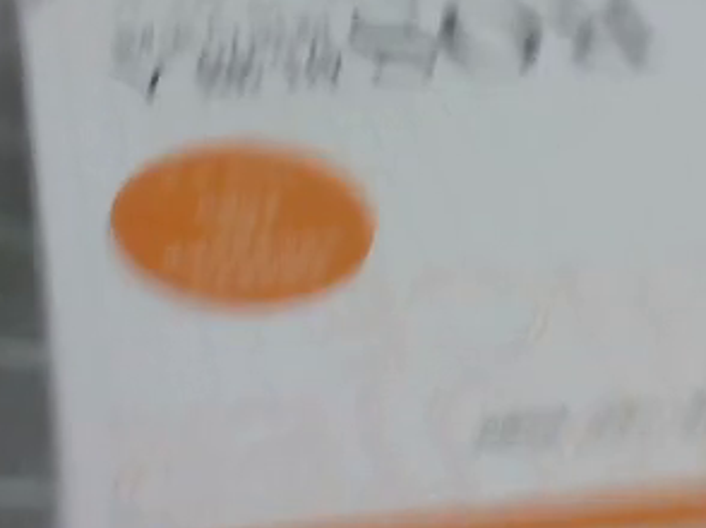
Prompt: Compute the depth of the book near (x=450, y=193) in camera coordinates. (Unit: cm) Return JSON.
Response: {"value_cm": 29.3}

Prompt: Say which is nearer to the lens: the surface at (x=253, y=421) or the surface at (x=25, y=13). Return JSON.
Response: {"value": "surface at (x=253, y=421)"}

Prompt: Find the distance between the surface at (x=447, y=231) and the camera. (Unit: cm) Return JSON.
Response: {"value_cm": 28.3}

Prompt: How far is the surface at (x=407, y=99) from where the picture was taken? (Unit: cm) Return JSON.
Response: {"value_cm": 31.7}

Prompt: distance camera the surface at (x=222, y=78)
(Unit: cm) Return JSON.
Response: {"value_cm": 31.9}

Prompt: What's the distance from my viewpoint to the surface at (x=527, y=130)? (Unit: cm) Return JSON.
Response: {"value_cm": 31.2}

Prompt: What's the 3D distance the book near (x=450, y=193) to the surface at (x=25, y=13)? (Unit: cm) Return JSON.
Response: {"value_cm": 11.5}

